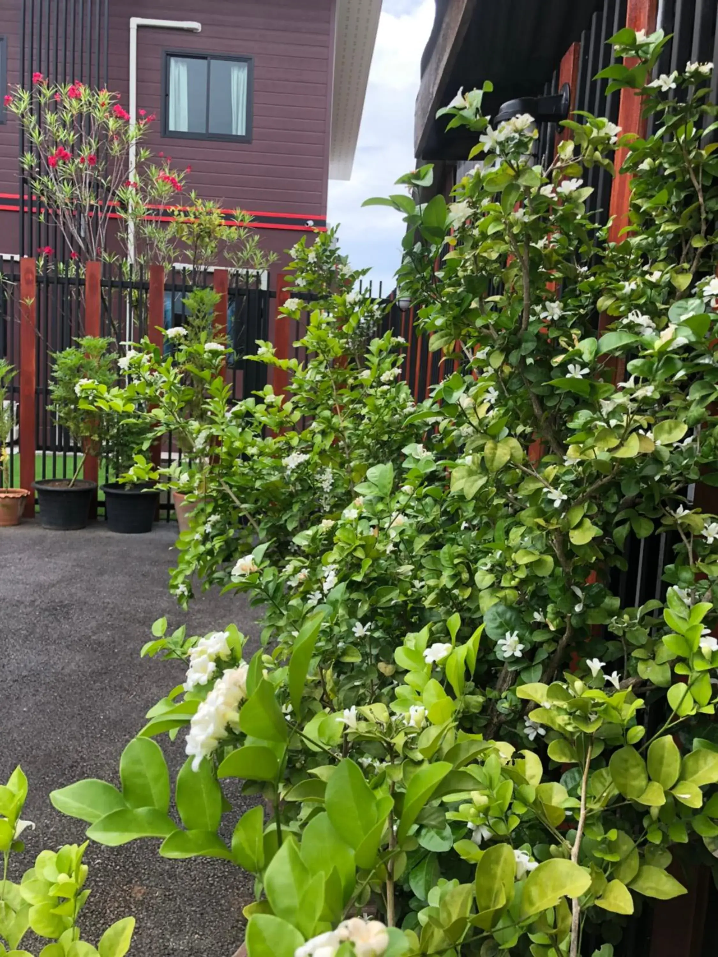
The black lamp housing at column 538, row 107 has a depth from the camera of 126.6 inches.
